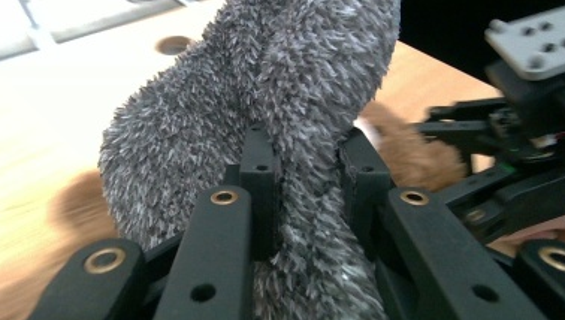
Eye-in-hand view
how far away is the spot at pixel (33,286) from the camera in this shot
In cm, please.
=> 21.5 cm
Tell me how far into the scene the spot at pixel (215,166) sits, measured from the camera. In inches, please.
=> 4.5 in
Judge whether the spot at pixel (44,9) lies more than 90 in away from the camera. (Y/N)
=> N
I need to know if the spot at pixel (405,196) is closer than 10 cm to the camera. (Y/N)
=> Y
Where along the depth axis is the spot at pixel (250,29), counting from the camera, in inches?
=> 4.9 in
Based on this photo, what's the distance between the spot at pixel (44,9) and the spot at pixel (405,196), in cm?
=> 219.0 cm
